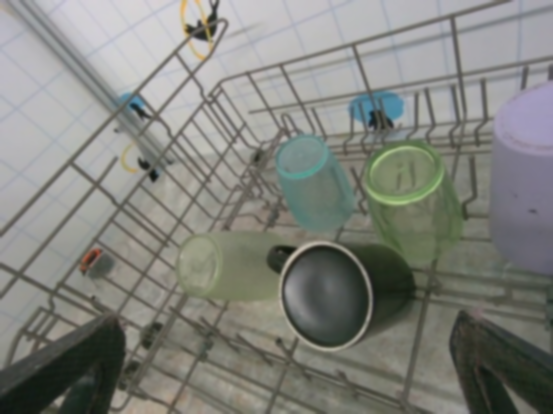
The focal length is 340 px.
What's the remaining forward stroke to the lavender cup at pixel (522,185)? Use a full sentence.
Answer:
Only counting the approach direction, the lavender cup at pixel (522,185) is forward of the fingertip plane by 12.2 centimeters.
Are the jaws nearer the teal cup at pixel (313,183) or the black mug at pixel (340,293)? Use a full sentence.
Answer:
Comparing the teal cup at pixel (313,183) with the black mug at pixel (340,293), the fingertips are nearer to the black mug.
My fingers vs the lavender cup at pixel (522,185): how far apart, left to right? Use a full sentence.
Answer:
The left/right gap between the gripper fingers and the lavender cup at pixel (522,185) measures 14.5 centimeters right.
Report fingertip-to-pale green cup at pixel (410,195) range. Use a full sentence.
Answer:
The pale green cup at pixel (410,195) is located 19.7 centimeters from the end effector's fingertips.
